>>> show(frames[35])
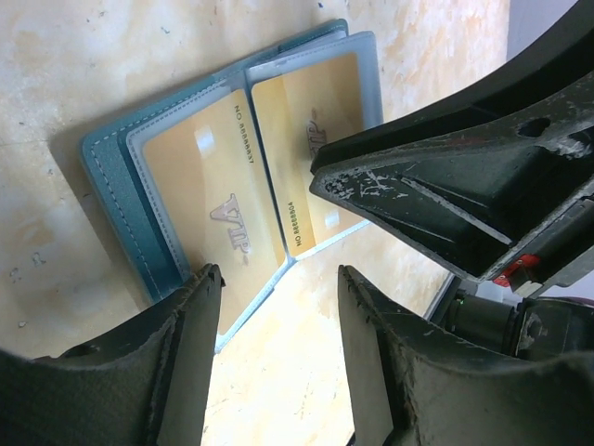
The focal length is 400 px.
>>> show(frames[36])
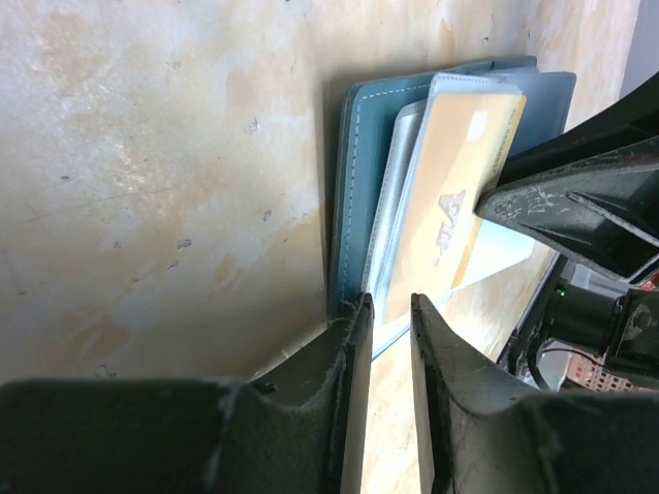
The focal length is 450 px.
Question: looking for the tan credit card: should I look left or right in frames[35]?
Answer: left

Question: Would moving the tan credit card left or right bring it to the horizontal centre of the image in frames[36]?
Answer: left

